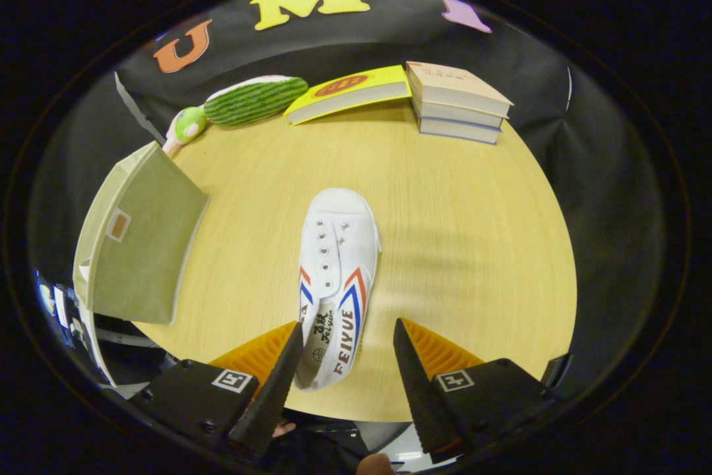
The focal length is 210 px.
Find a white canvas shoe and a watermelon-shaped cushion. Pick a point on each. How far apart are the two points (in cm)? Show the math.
White canvas shoe: pixel (341, 243), depth ≈ 20.1 cm
Watermelon-shaped cushion: pixel (256, 97), depth ≈ 34.6 cm
Gap across the image ≈ 43.7 cm
Depth gap = 34.6 - 20.1 = 14.5 cm
Total distance = √(gap across the image² + depth gap²) = √(43.7² + 14.5²) = 46.0 cm
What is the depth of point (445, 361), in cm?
8.4
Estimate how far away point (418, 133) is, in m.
0.339
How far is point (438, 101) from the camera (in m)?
0.267
